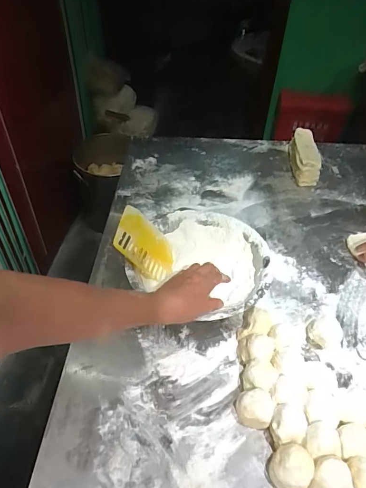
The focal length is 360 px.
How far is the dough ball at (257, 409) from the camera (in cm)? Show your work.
Edge pixels: (256, 388), (256, 429)
Real size ≈ 6.5 cm
Apparent size = 429 − 388 = 41 px
Depth = focal length × real size / apparent size = 360 × 6.5 / 41 = 57.1 cm
